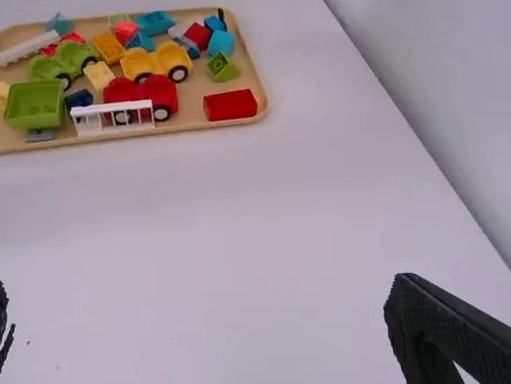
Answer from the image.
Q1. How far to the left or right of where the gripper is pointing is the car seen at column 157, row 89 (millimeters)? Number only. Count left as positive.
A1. 53

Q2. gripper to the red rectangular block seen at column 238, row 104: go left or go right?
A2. right

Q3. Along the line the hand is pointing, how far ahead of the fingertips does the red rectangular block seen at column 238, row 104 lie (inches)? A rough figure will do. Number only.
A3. 16

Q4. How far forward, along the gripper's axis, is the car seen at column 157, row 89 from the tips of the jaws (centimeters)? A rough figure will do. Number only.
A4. 43

